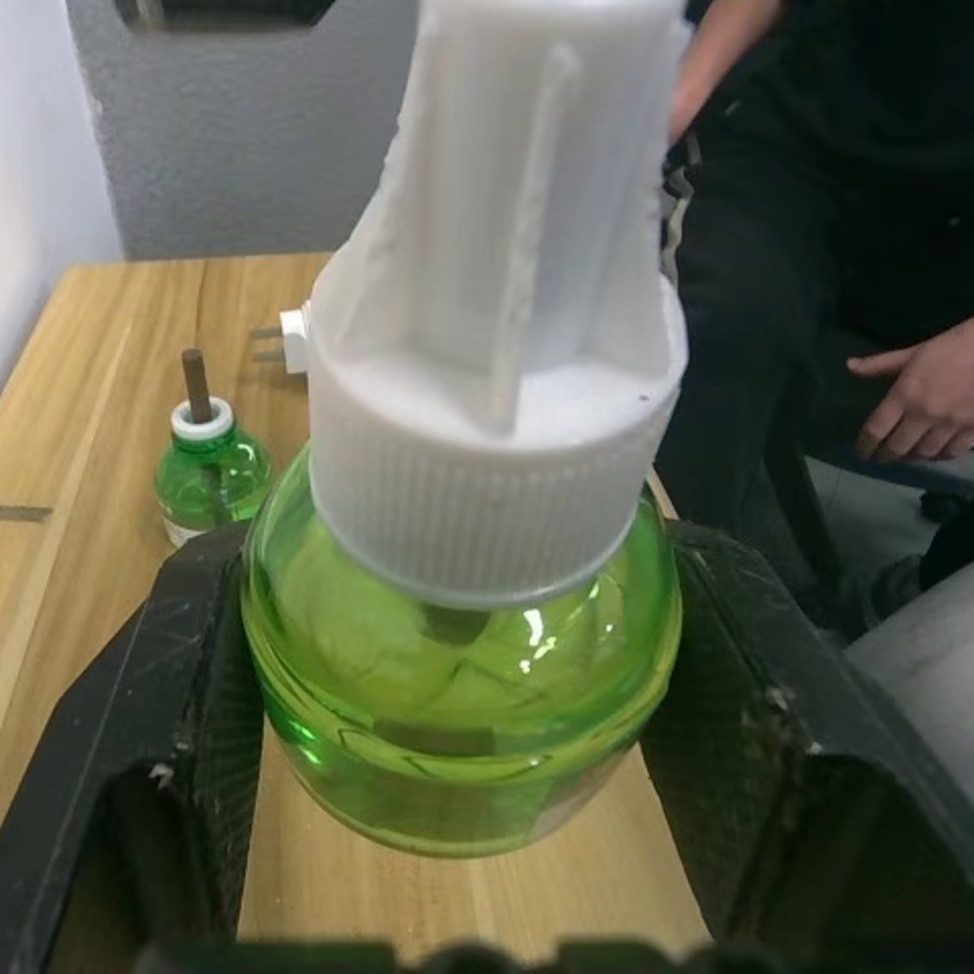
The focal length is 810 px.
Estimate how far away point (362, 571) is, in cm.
6.4
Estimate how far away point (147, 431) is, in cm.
36.2
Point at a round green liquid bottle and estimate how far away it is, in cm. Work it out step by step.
Position in the image: (449, 731)
Edges: (251, 638), (661, 691)
Size in pixels = √((661 - 251)² + (691 - 638)²) = 413 px
True size ≈ 3.6 cm
Distance = focal length · true size / size in pixels = 810 · 3.6 / 413 = 7.1 cm
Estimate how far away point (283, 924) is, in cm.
20.1
